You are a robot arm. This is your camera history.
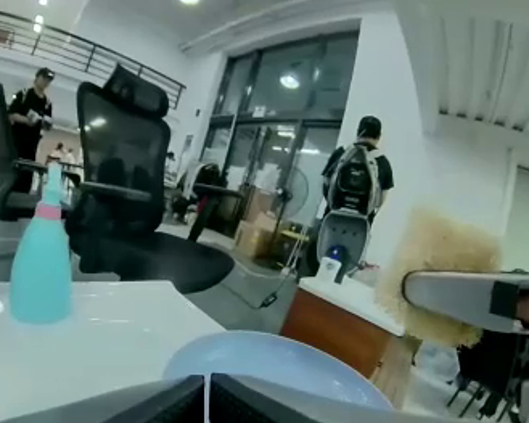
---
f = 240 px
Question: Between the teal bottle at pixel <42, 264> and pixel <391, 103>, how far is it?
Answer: about 4.04 metres

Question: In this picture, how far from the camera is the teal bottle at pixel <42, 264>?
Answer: about 0.21 metres

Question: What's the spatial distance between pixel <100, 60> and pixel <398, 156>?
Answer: about 5.93 metres

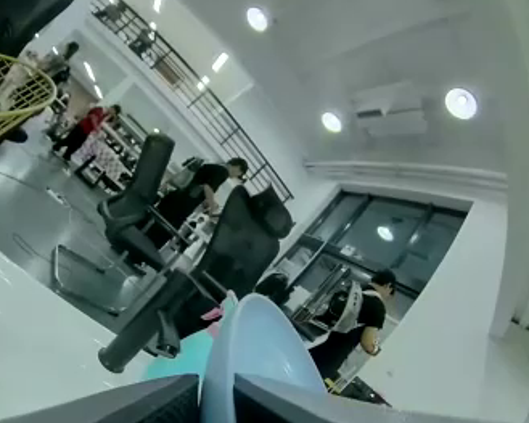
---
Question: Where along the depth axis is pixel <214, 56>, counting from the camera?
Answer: about 5.60 metres

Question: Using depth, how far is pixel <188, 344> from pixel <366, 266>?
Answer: about 4.75 metres

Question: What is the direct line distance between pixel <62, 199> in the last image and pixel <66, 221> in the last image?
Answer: about 0.46 metres

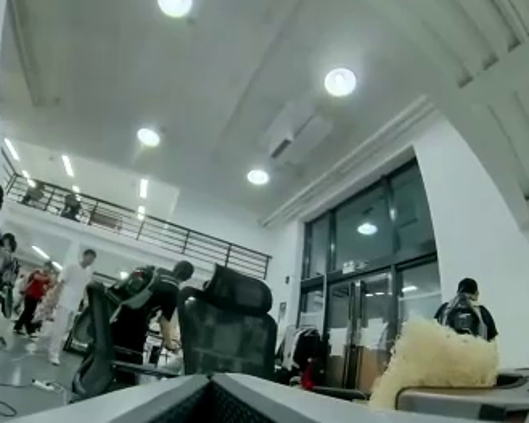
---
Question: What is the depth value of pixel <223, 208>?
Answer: about 6.73 metres

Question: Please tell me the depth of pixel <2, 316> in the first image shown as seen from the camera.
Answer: about 0.17 metres

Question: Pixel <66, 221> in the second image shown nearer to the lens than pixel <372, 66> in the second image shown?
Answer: yes

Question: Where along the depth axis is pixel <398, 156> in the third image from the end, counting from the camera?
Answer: about 3.17 metres

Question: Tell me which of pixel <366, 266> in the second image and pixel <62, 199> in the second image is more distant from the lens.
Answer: pixel <366, 266> in the second image

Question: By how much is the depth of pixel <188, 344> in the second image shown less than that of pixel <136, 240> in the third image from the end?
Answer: 0.53 metres

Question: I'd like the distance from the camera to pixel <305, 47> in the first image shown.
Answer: about 4.64 metres

